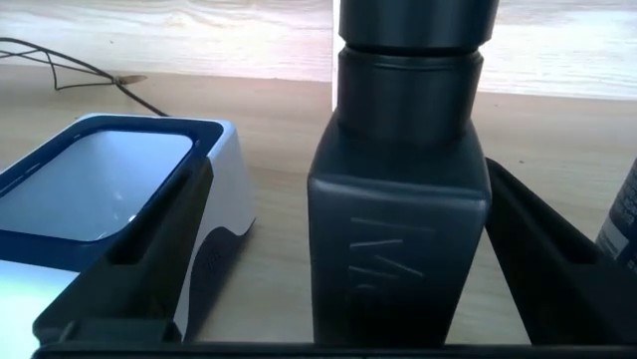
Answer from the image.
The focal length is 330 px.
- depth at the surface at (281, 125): 30.3 centimetres
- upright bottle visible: Yes
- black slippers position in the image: Not found
